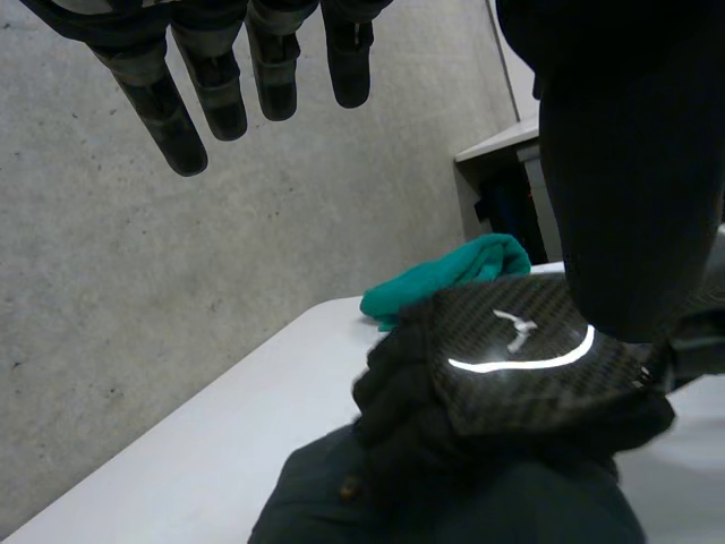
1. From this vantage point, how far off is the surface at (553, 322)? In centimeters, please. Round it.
20
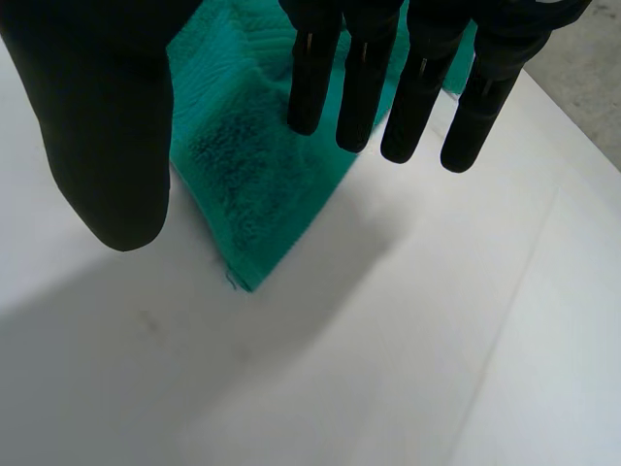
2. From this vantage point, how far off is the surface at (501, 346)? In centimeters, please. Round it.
22
